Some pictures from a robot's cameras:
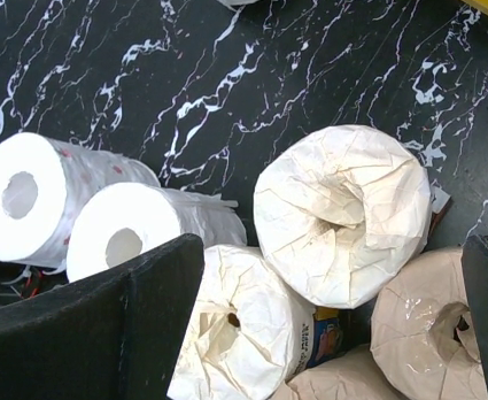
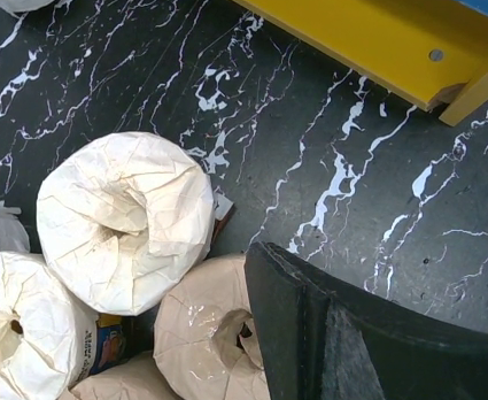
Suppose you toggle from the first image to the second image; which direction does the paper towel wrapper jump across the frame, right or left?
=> left
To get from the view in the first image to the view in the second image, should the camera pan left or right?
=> right
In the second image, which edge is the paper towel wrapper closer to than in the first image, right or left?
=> left
